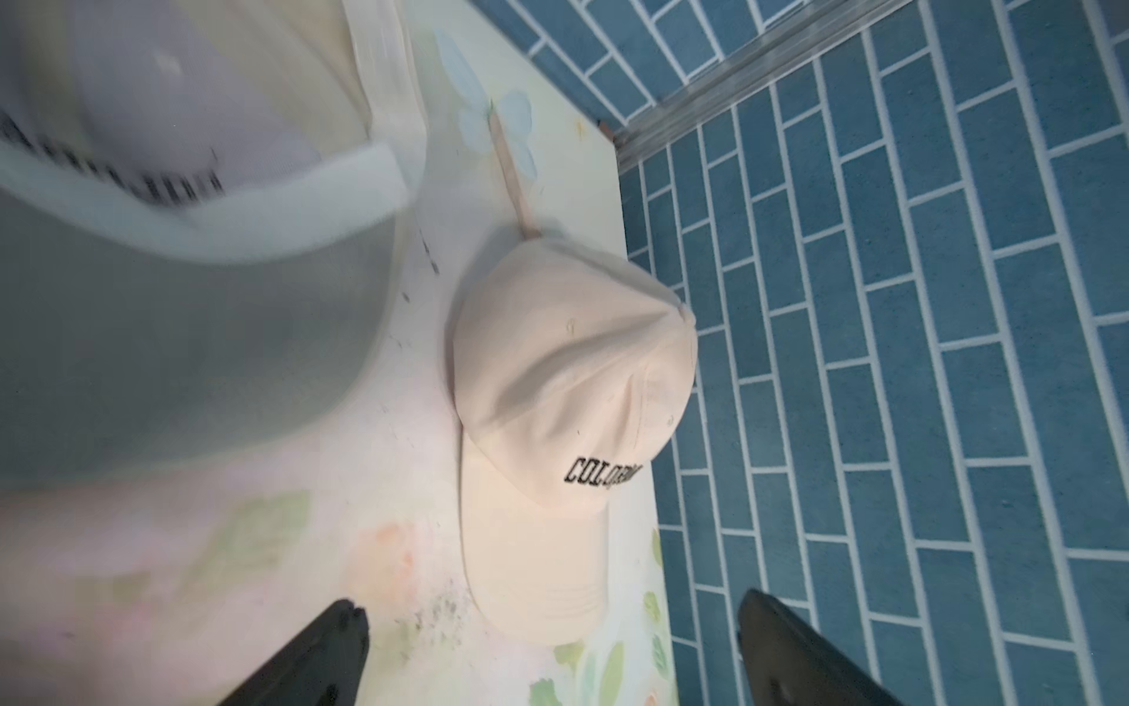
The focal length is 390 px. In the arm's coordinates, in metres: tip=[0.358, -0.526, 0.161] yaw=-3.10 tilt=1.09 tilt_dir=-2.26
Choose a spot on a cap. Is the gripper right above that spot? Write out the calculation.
Cap: pixel (568, 392)
Where the gripper would land: (311, 551)
Error right in the image ≈ 0.102 m
Error up in the image ≈ 0.076 m
Image right, in the arm's axes = (cos(yaw), sin(yaw)) = (cos(-3.10), sin(-3.10)) = (-0.999, -0.042)
Image up, in the arm's axes = (-sin(yaw), cos(yaw)) = (0.042, -0.999)
Move = error right * image right + error up * image up = 0.102 * (-0.999, -0.042) + 0.076 * (0.042, -0.999) = (-0.099, -0.080) m
New position = tip + move = (0.358, -0.526) + (-0.099, -0.080) = (0.259, -0.606) m
Length of the move = sqrt((-0.099)^2 + (-0.080)^2) = 0.127 m
Lined up (within 0.02 m)? 0.127 >= 0.02, so no
